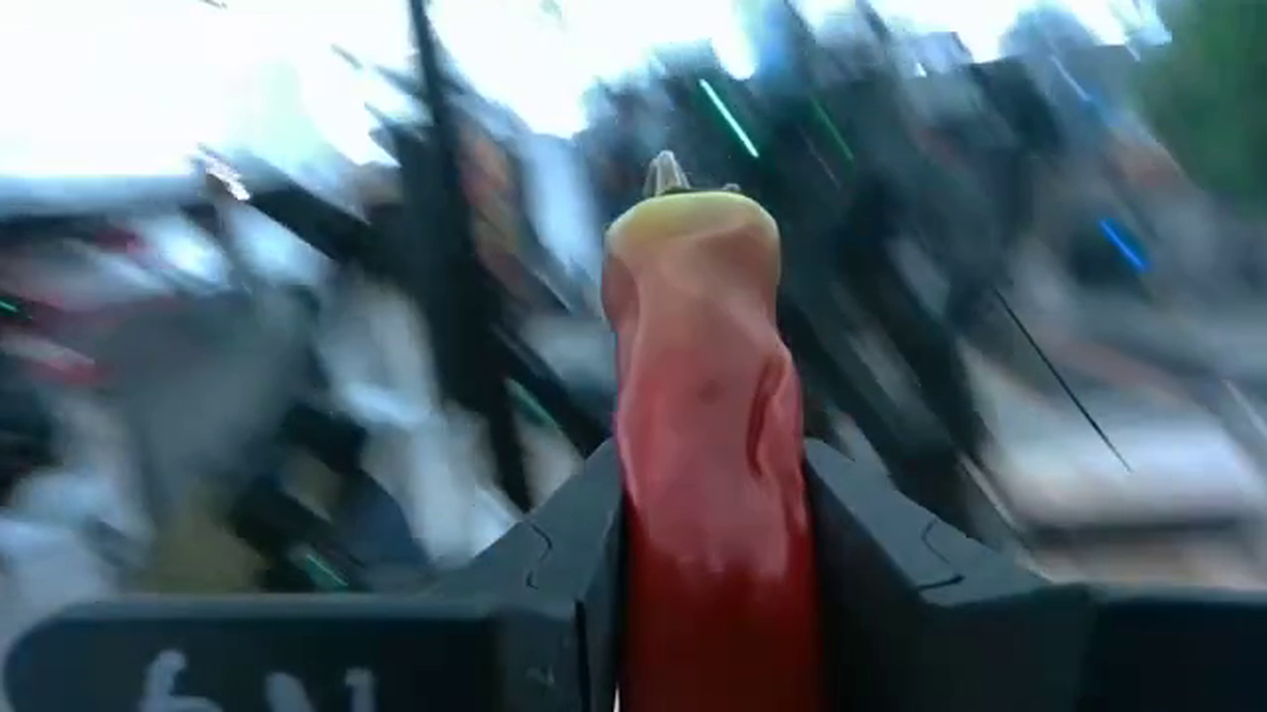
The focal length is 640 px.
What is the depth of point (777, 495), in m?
0.083
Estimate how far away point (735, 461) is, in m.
0.084
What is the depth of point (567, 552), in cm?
6.7
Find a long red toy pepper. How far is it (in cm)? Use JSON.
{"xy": [723, 651], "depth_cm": 7.6}
